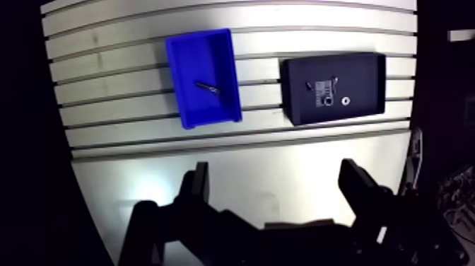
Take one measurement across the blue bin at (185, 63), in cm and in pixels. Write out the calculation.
Real size: about 10.2 cm
Edges: (173, 83), (236, 73)
Size in pixels = sqrt((236 - 173)^2 + (83 - 73)^2) = 64 px
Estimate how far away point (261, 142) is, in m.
0.551
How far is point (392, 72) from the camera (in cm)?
49.8
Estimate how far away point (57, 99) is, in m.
0.491
